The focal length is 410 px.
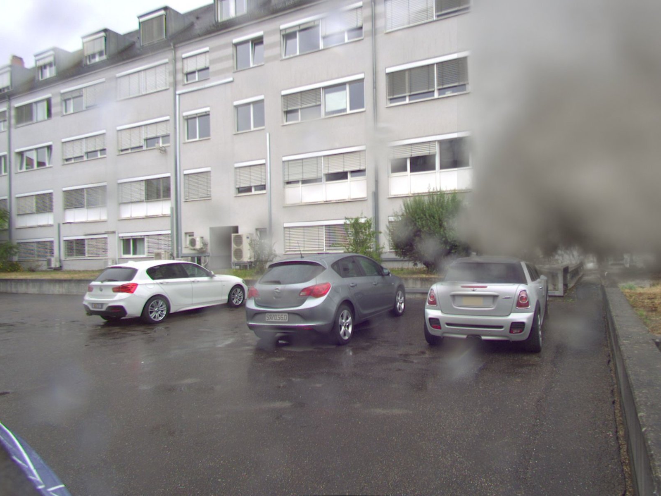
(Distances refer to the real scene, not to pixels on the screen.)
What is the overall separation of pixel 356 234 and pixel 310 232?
3942mm

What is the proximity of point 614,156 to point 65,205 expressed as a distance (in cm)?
3003

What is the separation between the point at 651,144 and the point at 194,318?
1500cm

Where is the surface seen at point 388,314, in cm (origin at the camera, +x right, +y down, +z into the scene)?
(133, 146, 932)

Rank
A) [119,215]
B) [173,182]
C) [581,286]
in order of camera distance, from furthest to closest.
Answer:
1. [119,215]
2. [173,182]
3. [581,286]

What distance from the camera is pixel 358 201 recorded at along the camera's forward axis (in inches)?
701

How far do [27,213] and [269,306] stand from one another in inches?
1181

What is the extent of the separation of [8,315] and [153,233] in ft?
37.5

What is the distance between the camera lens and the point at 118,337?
2460cm

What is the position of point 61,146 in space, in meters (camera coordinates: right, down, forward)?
(-17.28, -6.32, 27.33)

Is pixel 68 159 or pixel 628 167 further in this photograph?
pixel 68 159

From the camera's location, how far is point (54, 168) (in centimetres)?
2766

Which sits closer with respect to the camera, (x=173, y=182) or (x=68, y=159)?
(x=173, y=182)

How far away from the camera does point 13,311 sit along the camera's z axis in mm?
13471

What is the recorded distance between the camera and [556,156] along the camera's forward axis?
14.3 meters

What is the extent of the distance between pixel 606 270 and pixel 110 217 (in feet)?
82.6

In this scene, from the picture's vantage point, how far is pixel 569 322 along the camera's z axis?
731 centimetres

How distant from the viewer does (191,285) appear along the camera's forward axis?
10.6 m

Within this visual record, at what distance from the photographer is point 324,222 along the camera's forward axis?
18561 mm

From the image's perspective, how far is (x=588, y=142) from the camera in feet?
45.5

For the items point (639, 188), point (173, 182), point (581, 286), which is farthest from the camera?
point (173, 182)

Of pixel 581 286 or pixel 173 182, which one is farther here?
pixel 173 182

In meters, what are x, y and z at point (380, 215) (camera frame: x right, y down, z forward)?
(2.14, -1.35, 17.31)
